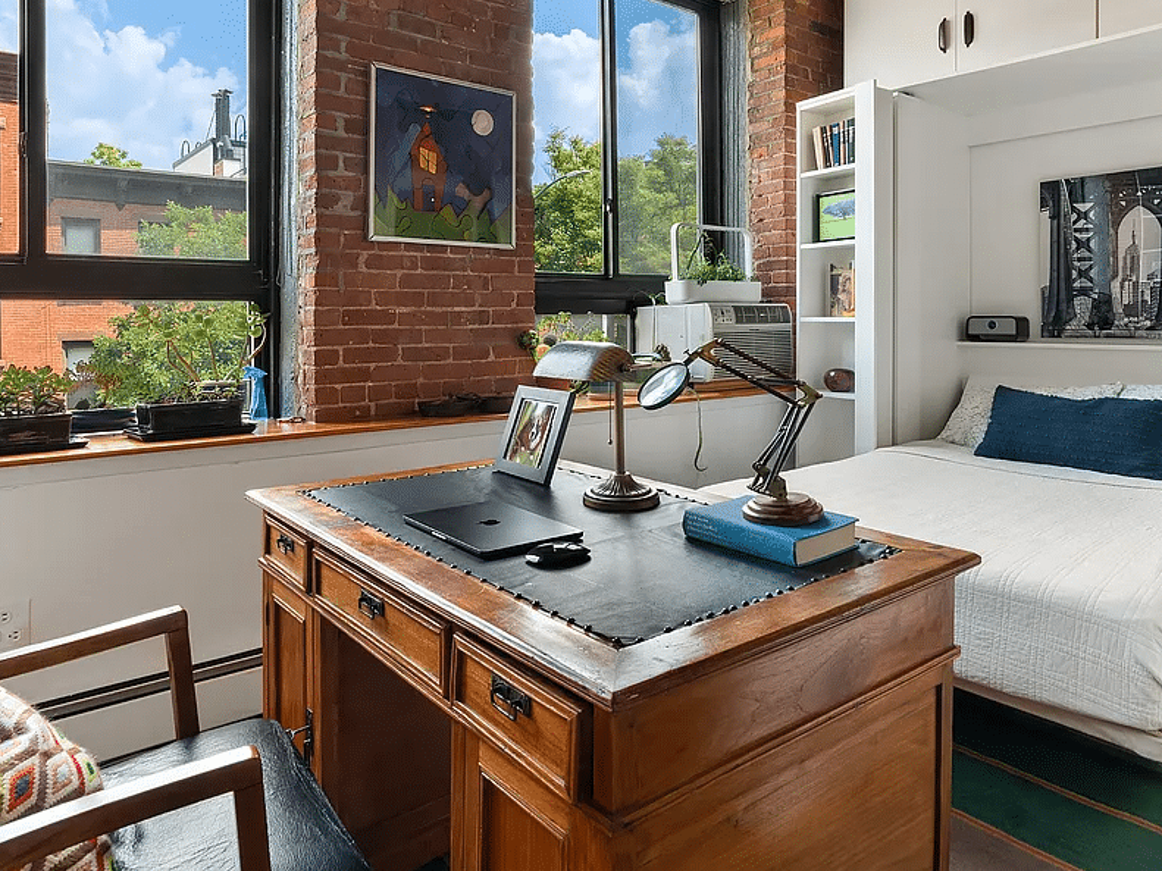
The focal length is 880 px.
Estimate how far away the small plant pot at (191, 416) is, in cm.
254.1
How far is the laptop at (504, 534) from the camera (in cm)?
156.7
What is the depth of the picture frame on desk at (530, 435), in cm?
191.7
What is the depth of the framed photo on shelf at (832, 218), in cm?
400.4
